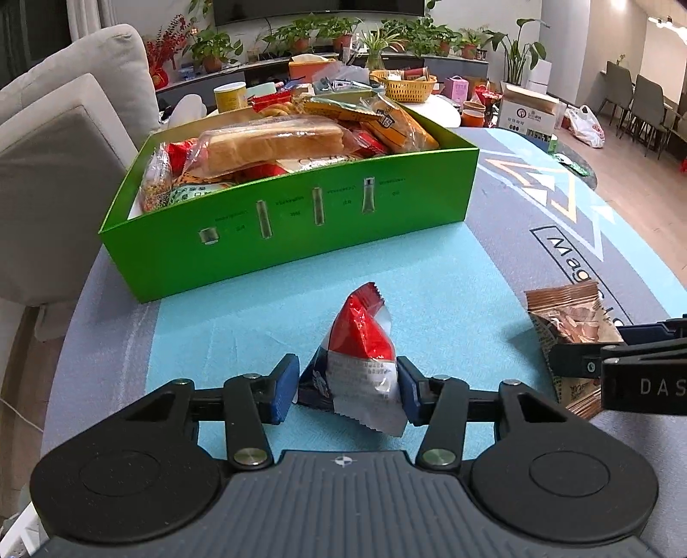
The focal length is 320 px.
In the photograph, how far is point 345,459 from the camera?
6.0 cm

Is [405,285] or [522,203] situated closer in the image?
[405,285]

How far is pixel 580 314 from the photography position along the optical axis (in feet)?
0.53

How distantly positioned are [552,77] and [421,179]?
4.42 m

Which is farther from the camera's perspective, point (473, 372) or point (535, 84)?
point (535, 84)

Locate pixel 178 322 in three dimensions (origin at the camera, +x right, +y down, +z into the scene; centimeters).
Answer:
(-11.0, 2.3, 19.5)

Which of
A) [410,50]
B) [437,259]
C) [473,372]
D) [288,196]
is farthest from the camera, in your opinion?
[410,50]

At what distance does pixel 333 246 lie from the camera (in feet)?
0.76

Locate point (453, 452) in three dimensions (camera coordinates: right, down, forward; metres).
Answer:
(0.024, 0.036, 0.061)

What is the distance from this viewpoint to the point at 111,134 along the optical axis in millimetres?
306

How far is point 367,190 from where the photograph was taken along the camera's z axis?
20.9 cm

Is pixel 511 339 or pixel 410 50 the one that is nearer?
pixel 511 339

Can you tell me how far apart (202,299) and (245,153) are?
0.11m

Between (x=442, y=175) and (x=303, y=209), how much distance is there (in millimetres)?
103

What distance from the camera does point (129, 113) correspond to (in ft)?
1.18

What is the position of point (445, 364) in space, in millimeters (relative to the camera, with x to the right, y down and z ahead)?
(57, 42, 170)

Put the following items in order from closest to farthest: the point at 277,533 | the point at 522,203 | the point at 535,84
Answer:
the point at 277,533, the point at 522,203, the point at 535,84

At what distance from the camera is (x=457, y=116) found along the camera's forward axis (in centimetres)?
77.1

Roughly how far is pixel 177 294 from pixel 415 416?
185 millimetres

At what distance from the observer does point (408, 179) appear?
0.694 ft

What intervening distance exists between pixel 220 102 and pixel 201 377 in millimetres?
760

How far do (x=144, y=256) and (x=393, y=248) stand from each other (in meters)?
0.18

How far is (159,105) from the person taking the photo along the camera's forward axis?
1.16 meters
